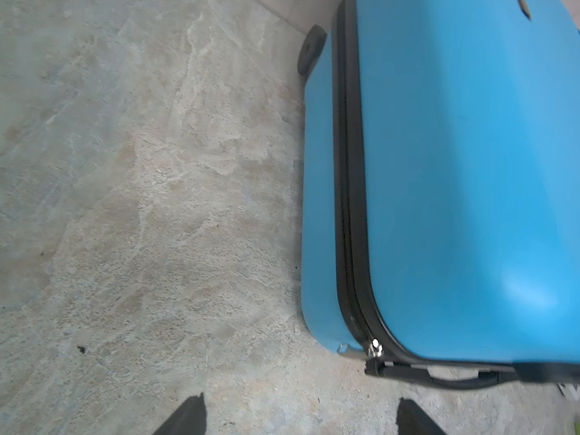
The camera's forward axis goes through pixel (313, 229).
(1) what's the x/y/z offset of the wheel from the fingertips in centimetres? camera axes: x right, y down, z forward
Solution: [1.5, -28.4, 25.7]
